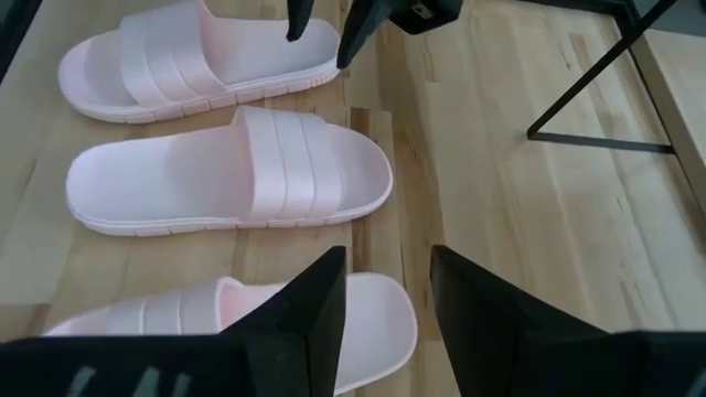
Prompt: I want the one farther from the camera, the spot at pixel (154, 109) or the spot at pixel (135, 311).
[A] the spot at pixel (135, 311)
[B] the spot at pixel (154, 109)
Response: [B] the spot at pixel (154, 109)

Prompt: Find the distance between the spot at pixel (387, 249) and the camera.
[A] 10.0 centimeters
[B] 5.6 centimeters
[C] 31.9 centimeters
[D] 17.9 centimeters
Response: [C] 31.9 centimeters

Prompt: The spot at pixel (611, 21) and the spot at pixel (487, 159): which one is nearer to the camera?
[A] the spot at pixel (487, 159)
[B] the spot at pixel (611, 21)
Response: [A] the spot at pixel (487, 159)

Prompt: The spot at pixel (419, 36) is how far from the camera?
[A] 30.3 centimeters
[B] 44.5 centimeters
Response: [B] 44.5 centimeters

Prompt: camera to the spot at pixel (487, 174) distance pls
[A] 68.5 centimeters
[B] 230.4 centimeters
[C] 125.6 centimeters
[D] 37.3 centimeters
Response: [D] 37.3 centimeters

